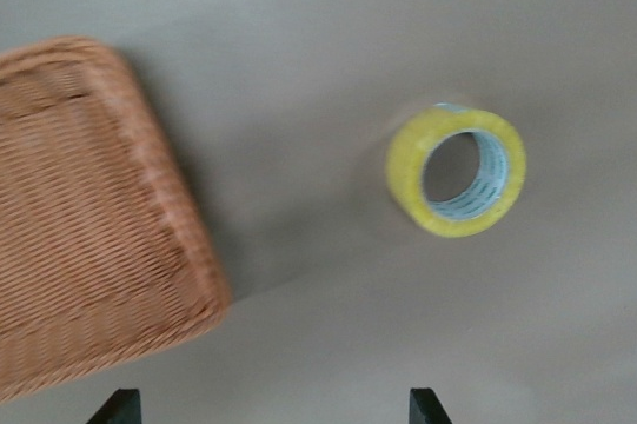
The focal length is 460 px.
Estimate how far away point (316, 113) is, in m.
0.39
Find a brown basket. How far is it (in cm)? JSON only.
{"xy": [72, 267], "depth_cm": 39.7}
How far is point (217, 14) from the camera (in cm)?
34.6
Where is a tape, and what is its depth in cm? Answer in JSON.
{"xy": [468, 214], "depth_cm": 41.1}
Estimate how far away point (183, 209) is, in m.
0.33
